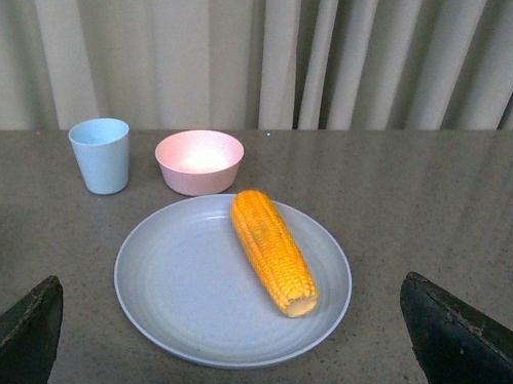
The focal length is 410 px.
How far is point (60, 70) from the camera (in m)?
0.663
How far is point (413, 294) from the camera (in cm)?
9.5
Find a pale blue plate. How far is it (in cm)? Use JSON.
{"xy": [175, 302], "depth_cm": 39.1}
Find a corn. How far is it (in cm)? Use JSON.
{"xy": [273, 251], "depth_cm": 38.4}
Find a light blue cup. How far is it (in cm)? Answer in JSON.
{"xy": [100, 154], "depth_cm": 50.6}
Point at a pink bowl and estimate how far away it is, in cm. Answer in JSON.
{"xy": [198, 160], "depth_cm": 60.7}
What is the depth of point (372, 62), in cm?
66.7
